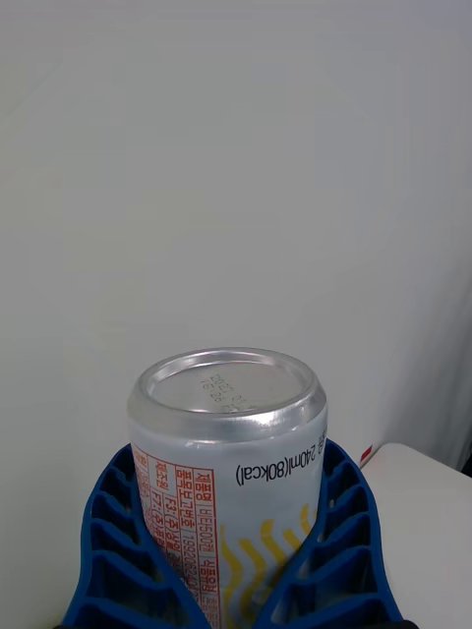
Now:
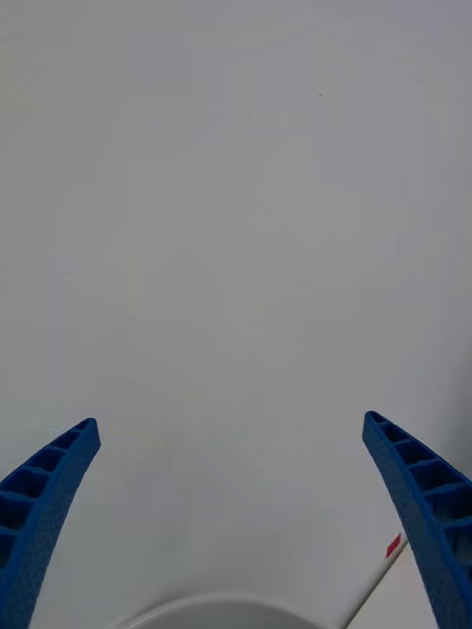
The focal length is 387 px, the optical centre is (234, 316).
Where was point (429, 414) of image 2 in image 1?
[396, 363]
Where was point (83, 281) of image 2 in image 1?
[185, 319]
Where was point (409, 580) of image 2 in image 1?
[372, 476]
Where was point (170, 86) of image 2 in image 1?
[230, 195]
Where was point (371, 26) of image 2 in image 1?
[362, 100]
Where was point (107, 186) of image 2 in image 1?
[197, 264]
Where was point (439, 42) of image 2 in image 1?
[418, 87]
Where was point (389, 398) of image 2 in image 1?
[365, 356]
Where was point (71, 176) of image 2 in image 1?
[180, 264]
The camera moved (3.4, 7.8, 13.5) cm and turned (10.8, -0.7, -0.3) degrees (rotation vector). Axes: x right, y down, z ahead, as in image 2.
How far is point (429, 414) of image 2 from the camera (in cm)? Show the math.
Same point in image 1: (396, 363)
Lens distortion: small
With the camera's turn undone = (396, 363) rotated by (-10.8, 0.7, 0.3) degrees = (408, 441)
Disparity in y = 441 - 414 = 27 px
Pixels from centre = 441 - 316 = 125 px
Depth = (focal length · move down - pixels from centre · move ahead) / disparity = (387 · 7.8 - 125 · 13.5) / 27 = (3018.6 - 1687.5) / 27 = 1331.1 / 27 = 49.3 cm
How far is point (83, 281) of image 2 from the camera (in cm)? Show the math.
Same point in image 1: (185, 319)
Lens distortion: small
With the camera's turn undone = (185, 319) rotated by (-10.8, 0.7, 0.3) degrees = (189, 393)
Disparity in y = 393 - 281 = 112 px
Pixels from centre = 393 - 316 = 77 px
Depth = (focal length · move down - pixels from centre · move ahead) / disparity = (387 · 7.8 - 77 · 13.5) / 112 = (3018.6 - 1039.5) / 112 = 1979.1 / 112 = 17.7 cm
